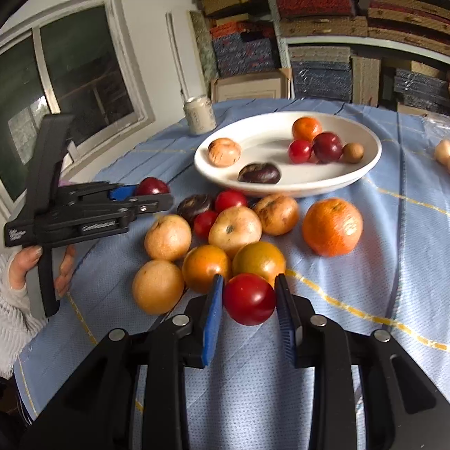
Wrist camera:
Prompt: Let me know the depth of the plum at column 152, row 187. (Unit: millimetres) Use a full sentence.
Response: The plum at column 152, row 187 lies at roughly 219 millimetres from the camera.

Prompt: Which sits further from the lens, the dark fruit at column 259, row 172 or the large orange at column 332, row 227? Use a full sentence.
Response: Out of the large orange at column 332, row 227 and the dark fruit at column 259, row 172, the one further from the camera is the dark fruit.

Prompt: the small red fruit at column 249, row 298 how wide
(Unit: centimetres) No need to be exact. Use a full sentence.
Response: Measured across, the small red fruit at column 249, row 298 comes to 3 centimetres.

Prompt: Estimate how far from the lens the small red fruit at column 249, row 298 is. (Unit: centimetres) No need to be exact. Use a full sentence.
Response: From the lens, the small red fruit at column 249, row 298 is about 11 centimetres away.

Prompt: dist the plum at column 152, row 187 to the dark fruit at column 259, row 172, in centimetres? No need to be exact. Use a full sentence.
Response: From the plum at column 152, row 187 to the dark fruit at column 259, row 172 it is 12 centimetres.

